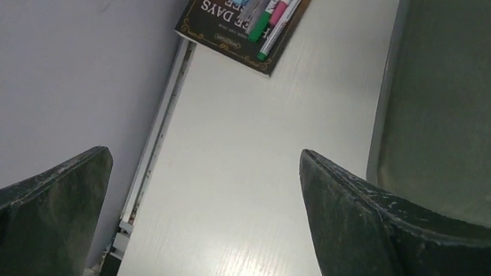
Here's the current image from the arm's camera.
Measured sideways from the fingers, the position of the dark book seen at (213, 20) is 0.4 in left.
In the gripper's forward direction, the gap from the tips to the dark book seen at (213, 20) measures 12.5 in.
